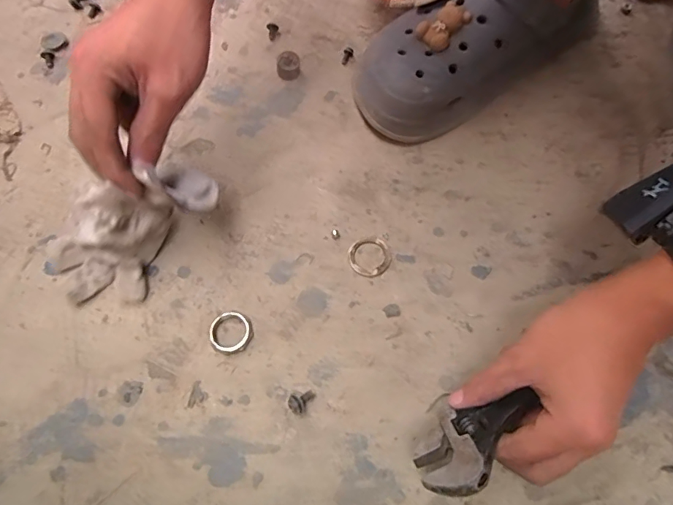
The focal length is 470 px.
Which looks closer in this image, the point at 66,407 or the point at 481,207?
the point at 66,407

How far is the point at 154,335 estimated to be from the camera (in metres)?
0.360

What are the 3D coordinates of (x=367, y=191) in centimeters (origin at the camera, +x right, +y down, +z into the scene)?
(2.7, -5.2, 40.7)

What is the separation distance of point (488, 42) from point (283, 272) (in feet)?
0.846

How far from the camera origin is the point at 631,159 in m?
0.408

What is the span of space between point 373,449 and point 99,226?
247 mm

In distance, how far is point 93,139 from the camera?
0.939ft

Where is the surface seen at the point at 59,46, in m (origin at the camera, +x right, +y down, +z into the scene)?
(-0.286, -0.213, 0.485)

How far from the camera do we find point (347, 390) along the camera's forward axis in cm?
34.2

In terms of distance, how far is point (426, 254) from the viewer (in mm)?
383

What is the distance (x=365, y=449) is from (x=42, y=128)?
0.408 metres

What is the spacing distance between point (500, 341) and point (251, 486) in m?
0.205

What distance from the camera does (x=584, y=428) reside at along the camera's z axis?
0.830 ft

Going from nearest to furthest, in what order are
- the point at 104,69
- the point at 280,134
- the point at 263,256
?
the point at 104,69 → the point at 263,256 → the point at 280,134

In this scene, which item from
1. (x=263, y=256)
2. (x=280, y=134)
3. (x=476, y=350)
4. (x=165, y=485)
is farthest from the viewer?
(x=280, y=134)

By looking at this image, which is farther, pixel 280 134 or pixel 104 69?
pixel 280 134

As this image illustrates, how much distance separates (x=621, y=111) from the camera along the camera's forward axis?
43.3cm

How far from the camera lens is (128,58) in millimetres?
279

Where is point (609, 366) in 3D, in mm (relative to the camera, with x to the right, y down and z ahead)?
(149, 62, 256)

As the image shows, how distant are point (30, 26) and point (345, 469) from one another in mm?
542

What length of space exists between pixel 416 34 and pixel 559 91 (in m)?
0.153

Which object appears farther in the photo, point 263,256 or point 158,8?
point 263,256

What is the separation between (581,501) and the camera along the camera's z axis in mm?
311
